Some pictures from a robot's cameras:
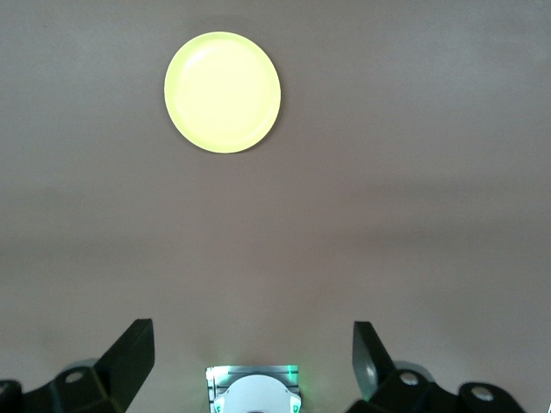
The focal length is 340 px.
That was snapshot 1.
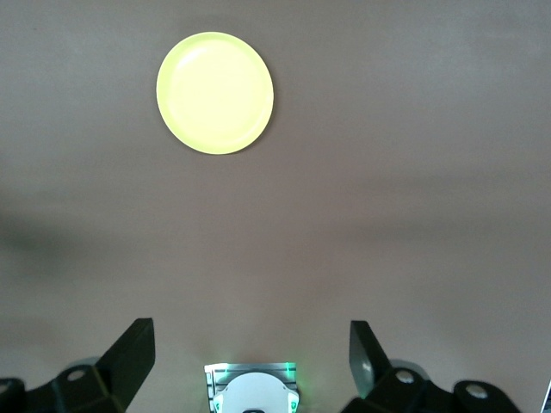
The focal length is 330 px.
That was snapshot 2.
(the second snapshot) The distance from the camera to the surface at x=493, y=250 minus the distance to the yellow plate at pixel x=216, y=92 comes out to 100 mm.
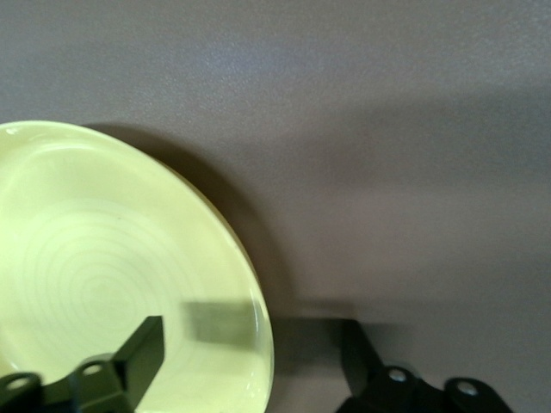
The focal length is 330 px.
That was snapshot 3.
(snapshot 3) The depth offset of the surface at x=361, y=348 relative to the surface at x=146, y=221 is -24 mm.
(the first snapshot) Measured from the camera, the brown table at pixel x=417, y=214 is 620 mm away.
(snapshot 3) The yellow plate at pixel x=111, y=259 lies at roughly 156 mm from the camera.
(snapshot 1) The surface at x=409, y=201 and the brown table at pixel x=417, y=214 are 30 mm apart.
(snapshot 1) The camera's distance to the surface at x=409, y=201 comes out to 613 mm.
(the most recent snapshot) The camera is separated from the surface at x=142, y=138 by 140 mm.
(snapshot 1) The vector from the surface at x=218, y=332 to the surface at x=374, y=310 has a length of 319 mm.
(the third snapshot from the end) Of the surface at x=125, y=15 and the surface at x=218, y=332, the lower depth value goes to the surface at x=125, y=15.
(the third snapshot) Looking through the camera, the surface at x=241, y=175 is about 135 mm away.
